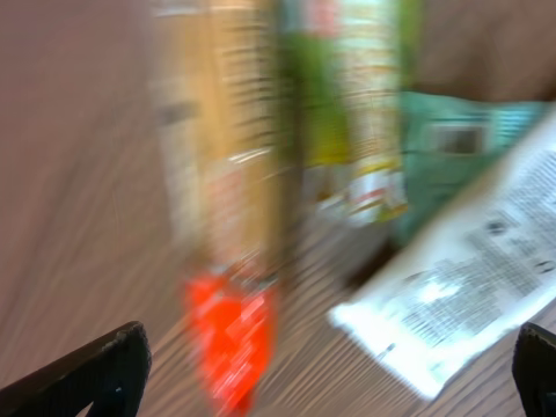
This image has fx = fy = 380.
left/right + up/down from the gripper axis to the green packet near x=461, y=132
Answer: right: 70 millimeters; up: 23 millimeters
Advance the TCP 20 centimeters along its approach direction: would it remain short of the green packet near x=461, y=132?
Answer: nope
